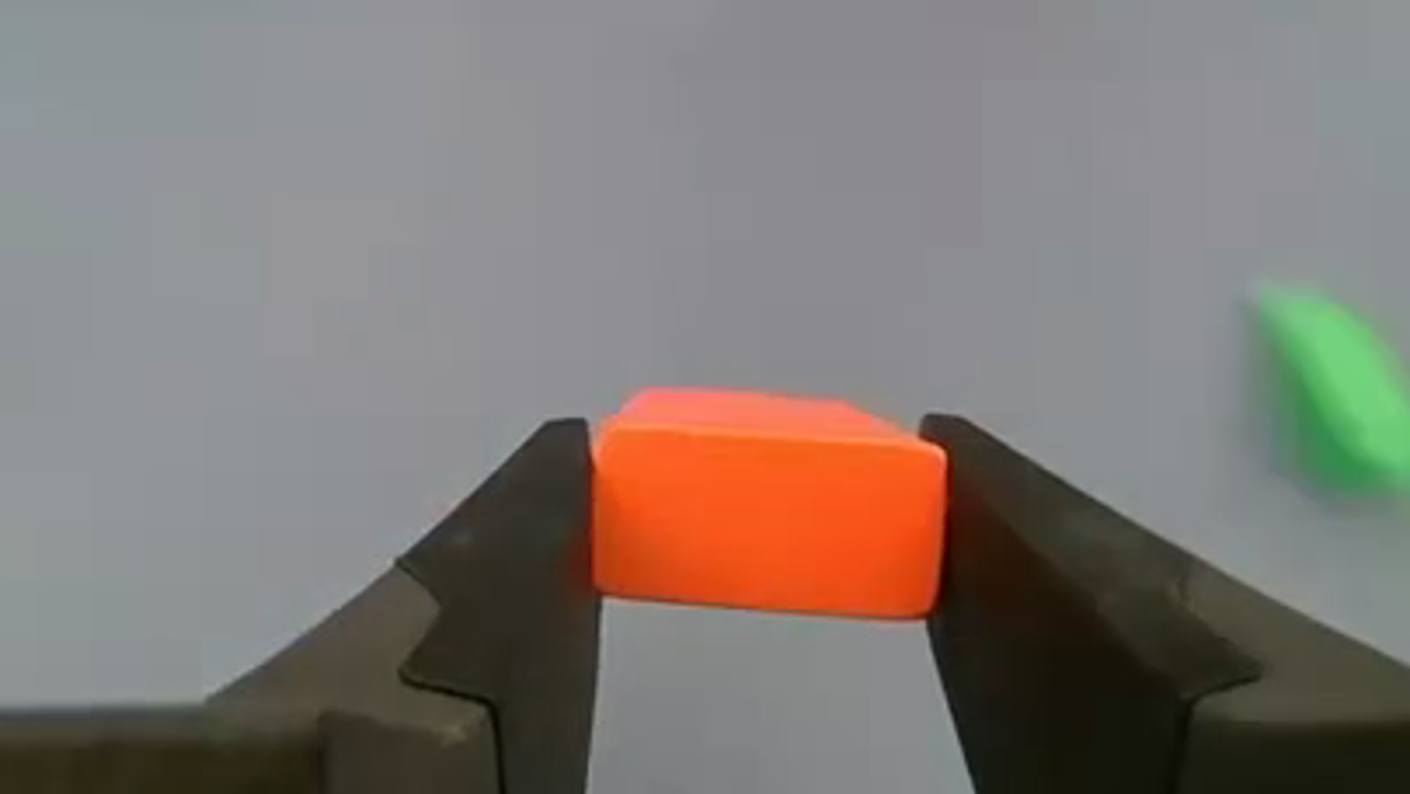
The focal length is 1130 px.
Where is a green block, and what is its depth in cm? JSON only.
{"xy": [1369, 437], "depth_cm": 31.1}
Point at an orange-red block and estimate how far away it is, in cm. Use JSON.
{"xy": [767, 492], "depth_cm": 9.9}
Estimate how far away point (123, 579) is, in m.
0.253
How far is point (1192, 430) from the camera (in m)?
0.325
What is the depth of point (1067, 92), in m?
0.357
